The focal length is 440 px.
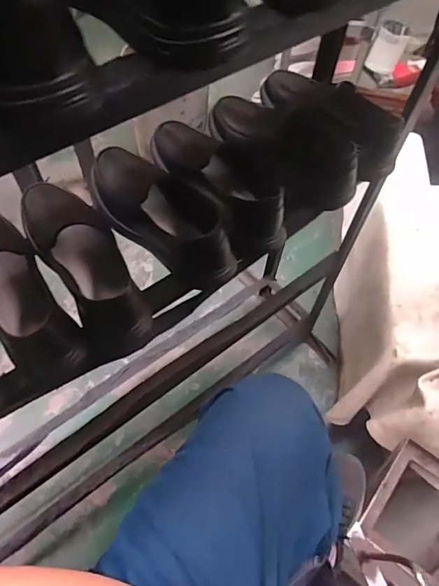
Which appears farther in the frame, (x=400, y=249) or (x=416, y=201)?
(x=416, y=201)

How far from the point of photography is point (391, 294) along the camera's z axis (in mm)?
972

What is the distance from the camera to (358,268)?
1.216 meters

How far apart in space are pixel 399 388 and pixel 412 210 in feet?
1.550

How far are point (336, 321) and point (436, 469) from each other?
1.734 feet

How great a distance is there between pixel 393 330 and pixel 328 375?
1.210 ft

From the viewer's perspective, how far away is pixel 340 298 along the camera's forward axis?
1323 millimetres

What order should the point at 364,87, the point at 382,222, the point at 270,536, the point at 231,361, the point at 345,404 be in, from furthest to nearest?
the point at 364,87 > the point at 231,361 > the point at 382,222 > the point at 345,404 > the point at 270,536

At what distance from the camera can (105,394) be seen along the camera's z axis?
3.509ft

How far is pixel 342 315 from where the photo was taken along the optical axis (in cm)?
128.4

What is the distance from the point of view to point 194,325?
3.858 feet

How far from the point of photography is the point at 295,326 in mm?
1252

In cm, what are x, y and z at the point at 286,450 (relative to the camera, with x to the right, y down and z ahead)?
(6.4, 14.9, 41.4)

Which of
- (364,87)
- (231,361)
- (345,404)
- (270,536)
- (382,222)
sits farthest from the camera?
(364,87)

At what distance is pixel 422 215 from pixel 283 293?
48.3cm

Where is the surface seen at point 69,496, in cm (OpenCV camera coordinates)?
(-33.0, 44.9, 96.4)

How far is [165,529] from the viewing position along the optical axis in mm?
398

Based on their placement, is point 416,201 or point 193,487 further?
point 416,201

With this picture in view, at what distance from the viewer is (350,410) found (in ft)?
3.148

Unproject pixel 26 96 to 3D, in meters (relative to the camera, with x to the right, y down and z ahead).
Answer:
(-0.112, -0.114, 0.253)

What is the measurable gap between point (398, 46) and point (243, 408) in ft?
3.796

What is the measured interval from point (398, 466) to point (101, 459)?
27.35 inches
